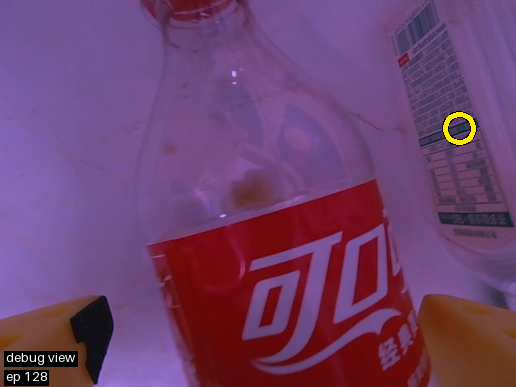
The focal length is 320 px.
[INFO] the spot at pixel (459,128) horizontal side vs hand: right
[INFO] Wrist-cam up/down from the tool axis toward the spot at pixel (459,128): up
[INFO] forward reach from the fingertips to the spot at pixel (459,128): 2.6 cm
